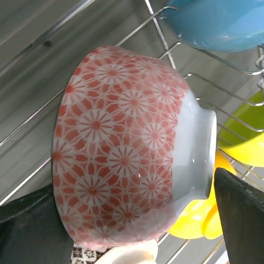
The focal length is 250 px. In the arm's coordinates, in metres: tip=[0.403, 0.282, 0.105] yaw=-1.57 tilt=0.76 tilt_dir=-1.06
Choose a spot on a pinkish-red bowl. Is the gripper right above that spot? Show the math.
Pinkish-red bowl: at (120, 144)
Going straight down, the gripper lands at: (86, 125)
Error right in the picture ≈ -0.034 m (as if seen from straight overhead; perspective puts the point's pixel right of the landing spot)
Error up in the picture ≈ 0.046 m (as if seen from straight overhead; perspective puts the point's pixel below the landing spot)
Picture right, in the arm's axes = (cos(yaw), sin(yaw)) = (cos(-1.57), sin(-1.57)) = (0.001, -1.000)
Picture up, in the arm's axes = (-sin(yaw), cos(yaw)) = (1.000, 0.001)
Move = error right * picture right + error up * picture up = -0.034 * (0.001, -1.000) + 0.046 * (1.000, 0.001) = (0.046, 0.034) m
New position = tip + move = (0.403, 0.282) + (0.046, 0.034) = (0.449, 0.316) m
Distance to move = sqrt(0.046^2 + 0.034^2) = 0.057 m
Lined up (within 0.02 m)? 0.057 >= 0.02, so no
